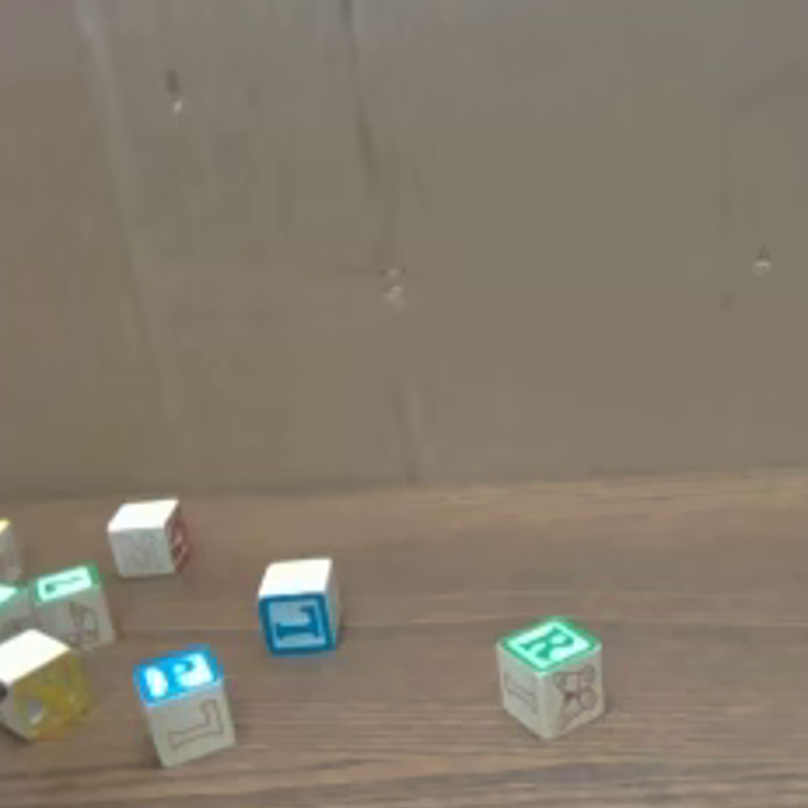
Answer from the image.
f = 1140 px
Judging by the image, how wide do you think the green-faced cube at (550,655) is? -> 3.7 cm
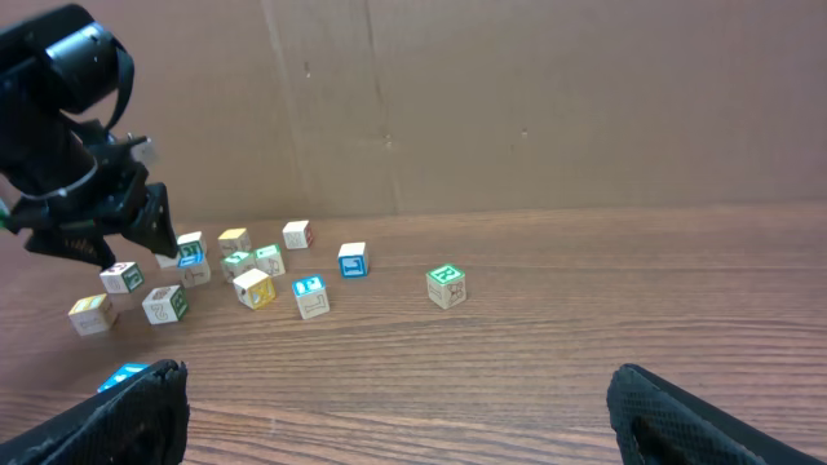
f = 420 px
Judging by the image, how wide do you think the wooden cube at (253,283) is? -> 3.7 cm
